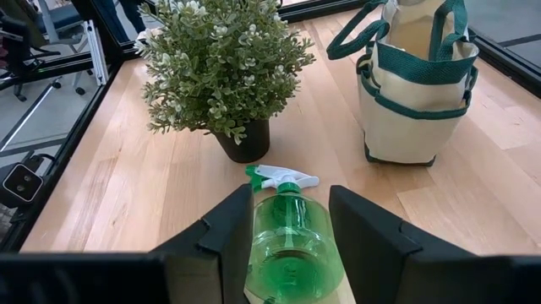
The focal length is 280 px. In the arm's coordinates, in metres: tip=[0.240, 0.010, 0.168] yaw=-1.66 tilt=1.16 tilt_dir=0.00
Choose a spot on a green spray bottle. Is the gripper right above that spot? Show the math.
Green spray bottle: pixel (290, 236)
Where the gripper would land: below the picture
Offset right in the picture ≈ -0.013 m
Offset up in the picture ≈ 0.035 m
Picture right, in the arm's axes = (cos(yaw), sin(yaw)) = (cos(-1.66), sin(-1.66)) = (-0.089, -0.996)
Picture up, in the arm's axes = (-sin(yaw), cos(yaw)) = (0.996, -0.089)
Move = offset right × picture right + offset up × picture up = -0.013 × (-0.089, -0.996) + 0.035 × (0.996, -0.089) = (0.036, 0.010) m
New position = tip + move = (0.240, 0.010) + (0.036, 0.010) = (0.276, 0.020) m
Distance to move = √(0.036² + 0.010²) = 0.037 m
Lined up (within 0.02 m)? 0.037 ≥ 0.02, so no
